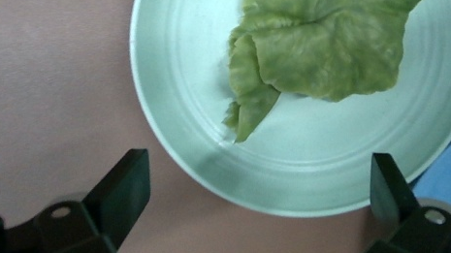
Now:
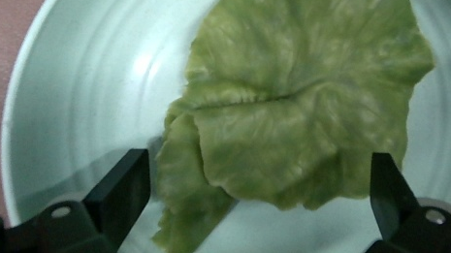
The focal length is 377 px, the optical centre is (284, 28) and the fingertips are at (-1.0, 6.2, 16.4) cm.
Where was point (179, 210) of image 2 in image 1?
[244, 101]
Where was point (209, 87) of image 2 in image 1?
[259, 17]
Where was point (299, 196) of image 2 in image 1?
[325, 90]
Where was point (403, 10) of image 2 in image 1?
out of view
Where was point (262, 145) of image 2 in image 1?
[299, 55]
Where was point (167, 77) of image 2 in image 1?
[228, 11]
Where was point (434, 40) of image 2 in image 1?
out of view
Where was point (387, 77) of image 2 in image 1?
[388, 6]
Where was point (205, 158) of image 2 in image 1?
[260, 64]
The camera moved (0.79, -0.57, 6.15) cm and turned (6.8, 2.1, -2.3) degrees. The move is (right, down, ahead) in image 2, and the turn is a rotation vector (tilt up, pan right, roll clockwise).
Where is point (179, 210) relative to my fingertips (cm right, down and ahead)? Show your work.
In image 1: (244, 101)
Lens distortion: small
With the camera's turn undone = (244, 101) rotated by (-6.8, -2.1, 2.3) degrees = (225, 147)
Parallax in y = 147 - 210 = -63 px
Pixels from centre = 147 - 28 = 119 px
Depth = (focal length * move down - pixels from centre * move ahead) / parallax = (377 * (-0.57) - 119 * 6.15) / (-63) = (-214.89 - 731.85) / (-63) = -946.74 / (-63) = 15.0 cm
Right of the camera = (x - centre x) * depth / focal length = (179 - 284) * 15.0 / 377 = -4.2 cm
Down from the camera = (y - centre y) * depth / focal length = (210 - 28) * 15.0 / 377 = 7.2 cm
Offset = (right, down, depth) - fingertips = (-4.2, 7.2, 15.0) - (-1.0, 6.2, 16.4) = (-3.2, 1.0, -1.4) cm
Between the fingers? maybe
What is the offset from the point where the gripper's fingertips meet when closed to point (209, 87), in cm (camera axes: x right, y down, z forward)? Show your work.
In image 1: (259, 17)
Lens distortion: small
With the camera's turn undone = (259, 17) rotated by (-6.8, -2.1, 2.3) degrees = (245, 61)
Parallax in x = 245 - 209 = 36 px
Pixels from centre = 245 - 284 = -39 px
Depth = (focal length * move right - pixels from centre * move ahead) / parallax = (377 * 0.79 - (-39) * 6.15) / 36 = (297.83 - (-239.85)) / 36 = 537.68 / 36 = 14.9 cm
Right of the camera = (x - centre x) * depth / focal length = (209 - 284) * 14.9 / 377 = -3.0 cm
Down from the camera = (y - centre y) * depth / focal length = (87 - 28) * 14.9 / 377 = 2.3 cm
Offset = (right, down, depth) - fingertips = (-3.0, 2.3, 14.9) - (-1.0, 6.2, 16.4) = (-2.0, -3.9, -1.5) cm
Between the fingers? no
